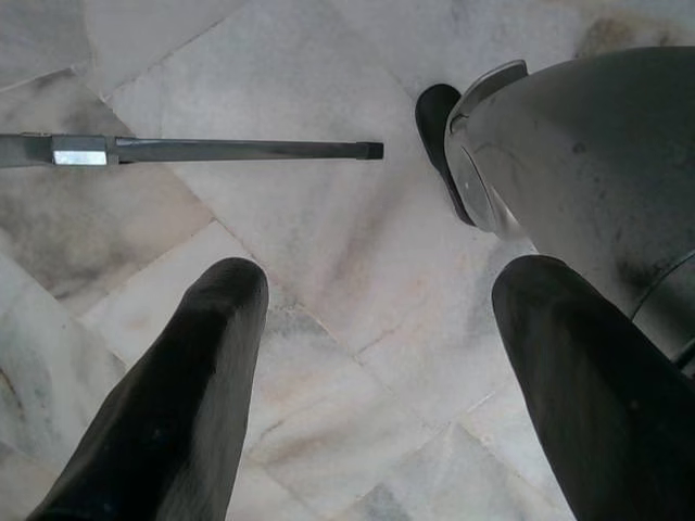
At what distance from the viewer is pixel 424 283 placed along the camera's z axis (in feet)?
2.046

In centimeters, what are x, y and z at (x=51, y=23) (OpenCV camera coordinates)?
(-40.1, -32.2, 57.8)

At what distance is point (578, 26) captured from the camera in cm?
52.9

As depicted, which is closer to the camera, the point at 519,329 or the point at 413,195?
the point at 519,329

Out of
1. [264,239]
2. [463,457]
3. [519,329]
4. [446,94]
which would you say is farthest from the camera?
[463,457]

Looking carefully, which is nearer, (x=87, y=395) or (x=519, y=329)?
(x=519, y=329)

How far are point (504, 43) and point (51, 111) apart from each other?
0.627 m

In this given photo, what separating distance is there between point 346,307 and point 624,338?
1.906 feet

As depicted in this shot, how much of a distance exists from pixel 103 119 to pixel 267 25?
0.268 m

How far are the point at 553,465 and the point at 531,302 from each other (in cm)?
3.0

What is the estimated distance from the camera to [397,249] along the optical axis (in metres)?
0.615

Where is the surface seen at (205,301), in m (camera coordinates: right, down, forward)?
(-0.026, 0.007, 0.078)

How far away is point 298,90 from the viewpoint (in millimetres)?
572

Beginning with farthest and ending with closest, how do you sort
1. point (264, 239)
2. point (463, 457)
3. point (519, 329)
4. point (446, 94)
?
point (463, 457) > point (264, 239) > point (446, 94) > point (519, 329)

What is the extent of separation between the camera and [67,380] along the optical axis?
72.9cm

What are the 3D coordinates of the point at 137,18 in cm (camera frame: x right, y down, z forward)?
(-27.9, -32.1, 56.6)

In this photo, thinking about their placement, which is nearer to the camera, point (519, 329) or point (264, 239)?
point (519, 329)

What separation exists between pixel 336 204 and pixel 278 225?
8.9cm

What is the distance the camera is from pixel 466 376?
0.653 meters

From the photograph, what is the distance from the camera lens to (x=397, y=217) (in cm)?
60.4

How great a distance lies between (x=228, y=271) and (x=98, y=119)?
2.103 ft

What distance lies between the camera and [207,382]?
0.063m

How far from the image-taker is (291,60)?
0.564 meters
